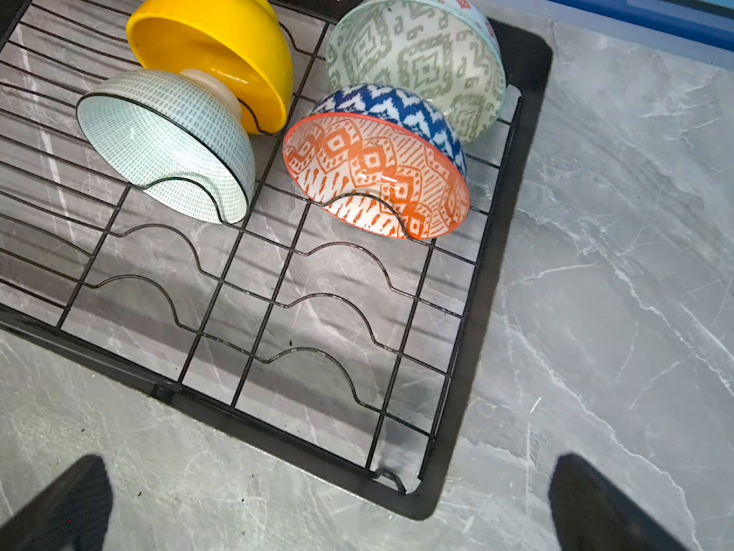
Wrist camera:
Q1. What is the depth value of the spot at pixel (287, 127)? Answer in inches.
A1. The spot at pixel (287, 127) sits about 13.2 inches away.

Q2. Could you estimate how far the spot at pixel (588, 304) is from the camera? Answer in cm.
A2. Its depth is about 32.7 centimetres.

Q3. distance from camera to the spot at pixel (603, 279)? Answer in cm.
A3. The camera is 33.1 centimetres from the spot at pixel (603, 279).

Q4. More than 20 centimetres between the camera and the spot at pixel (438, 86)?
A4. yes

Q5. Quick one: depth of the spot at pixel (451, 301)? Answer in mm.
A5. About 320 millimetres.

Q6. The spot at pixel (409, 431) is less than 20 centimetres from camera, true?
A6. no

